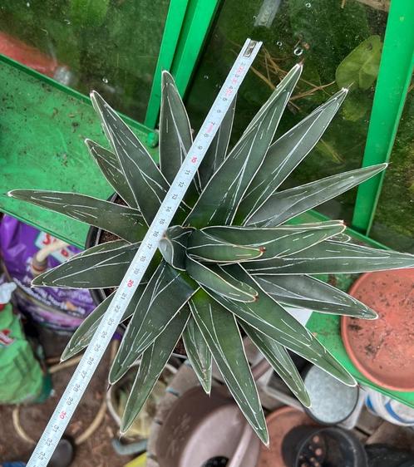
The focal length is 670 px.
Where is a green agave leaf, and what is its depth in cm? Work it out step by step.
Pixel: (242, 161)
Endpoints: (199, 228), (300, 66)
Apparent span = √((300 - 199)² + (228 - 66)²) = 191 px
Real span ≈ 13.5 cm
Depth = focal length × real span / apparent span = 670 × 13.5 / 191 = 47.4 cm
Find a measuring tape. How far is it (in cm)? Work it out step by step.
Pixel: (143, 258)
Endpoints: (36, 464), (253, 42)
Apparent span = √((253 - 36)² + (464 - 42)²) = 475 px
Real span ≈ 34.3 cm
Depth = focal length × real span / apparent span = 670 × 34.3 / 475 = 48.4 cm
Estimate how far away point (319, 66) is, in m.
0.563
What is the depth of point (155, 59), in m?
0.624
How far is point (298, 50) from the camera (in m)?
0.558
